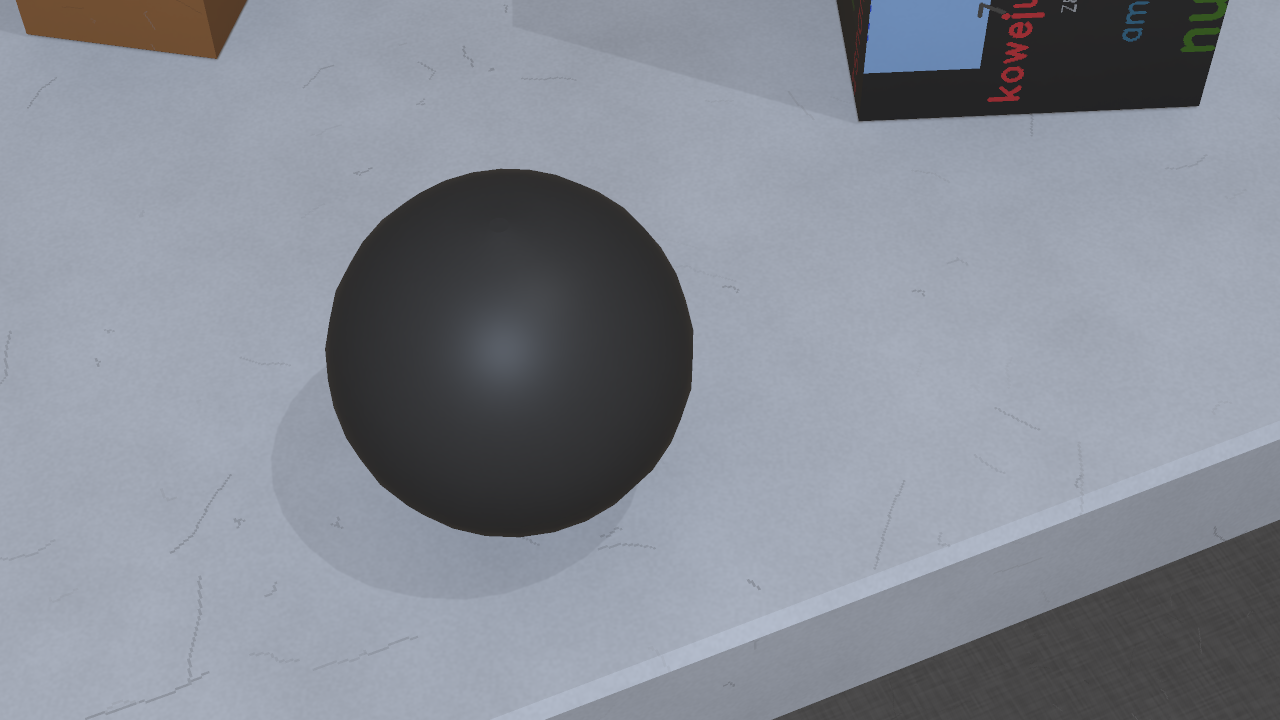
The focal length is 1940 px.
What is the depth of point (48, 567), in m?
0.289
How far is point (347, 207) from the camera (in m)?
0.337
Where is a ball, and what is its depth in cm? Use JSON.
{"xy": [509, 353], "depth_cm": 25.4}
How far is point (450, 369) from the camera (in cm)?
25.5
